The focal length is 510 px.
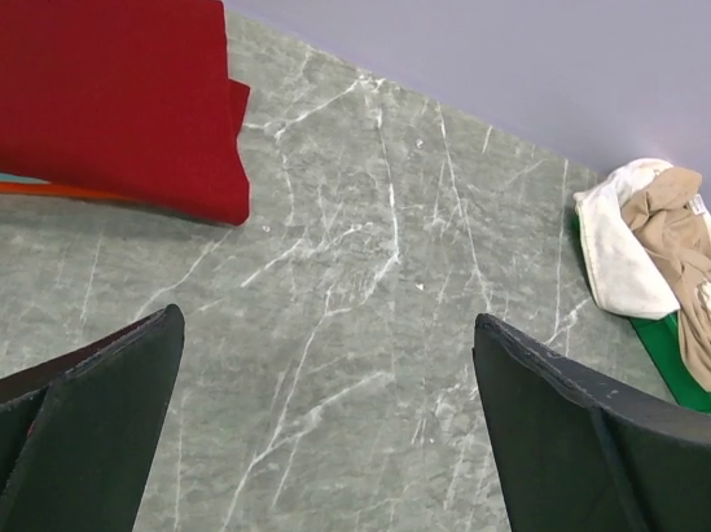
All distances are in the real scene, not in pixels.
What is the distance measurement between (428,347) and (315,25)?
0.401 m

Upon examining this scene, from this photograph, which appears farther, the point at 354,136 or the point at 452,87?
the point at 452,87

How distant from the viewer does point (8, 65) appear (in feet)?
1.159

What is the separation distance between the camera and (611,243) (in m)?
0.655

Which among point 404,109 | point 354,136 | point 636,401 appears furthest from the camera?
point 404,109

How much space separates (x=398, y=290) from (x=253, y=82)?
0.278m

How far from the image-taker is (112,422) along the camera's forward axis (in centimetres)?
10.5

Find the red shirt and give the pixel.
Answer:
(77,78)

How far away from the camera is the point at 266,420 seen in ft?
1.370

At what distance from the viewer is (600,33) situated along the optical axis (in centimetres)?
59.8

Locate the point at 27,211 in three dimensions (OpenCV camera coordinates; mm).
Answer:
(-260, -43, 394)

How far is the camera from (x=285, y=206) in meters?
0.510

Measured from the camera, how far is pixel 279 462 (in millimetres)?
409

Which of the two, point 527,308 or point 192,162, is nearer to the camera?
point 192,162

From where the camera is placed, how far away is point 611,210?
0.663 m

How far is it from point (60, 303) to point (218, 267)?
0.128m

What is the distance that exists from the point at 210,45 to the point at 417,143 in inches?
11.09

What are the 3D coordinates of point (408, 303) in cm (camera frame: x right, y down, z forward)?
(5.6, 3.9, 53.4)
